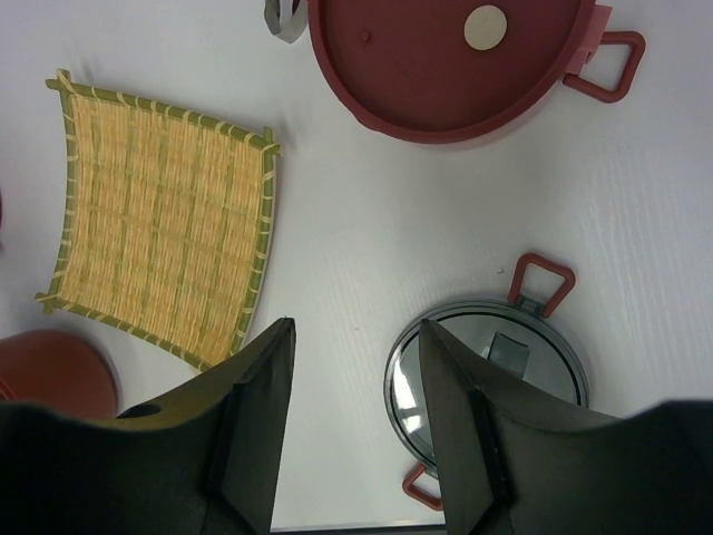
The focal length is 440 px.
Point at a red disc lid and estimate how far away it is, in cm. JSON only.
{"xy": [397, 60], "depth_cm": 23.7}
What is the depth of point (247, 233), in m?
0.35
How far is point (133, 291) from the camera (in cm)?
40.1
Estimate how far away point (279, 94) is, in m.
0.33
